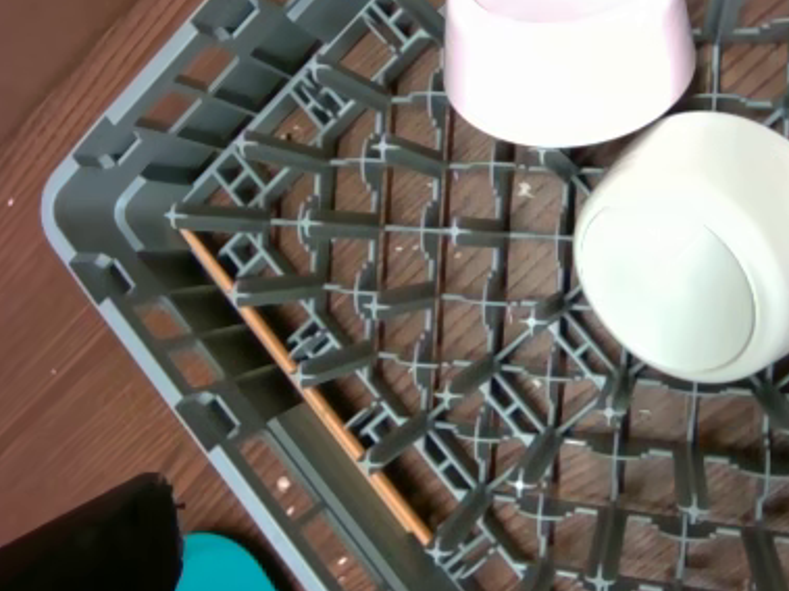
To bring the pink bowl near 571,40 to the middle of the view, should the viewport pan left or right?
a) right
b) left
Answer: a) right
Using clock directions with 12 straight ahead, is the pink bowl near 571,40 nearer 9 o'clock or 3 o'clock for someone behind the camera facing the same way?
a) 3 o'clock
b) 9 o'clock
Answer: a) 3 o'clock
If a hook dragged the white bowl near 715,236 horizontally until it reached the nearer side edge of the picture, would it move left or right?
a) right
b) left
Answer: a) right
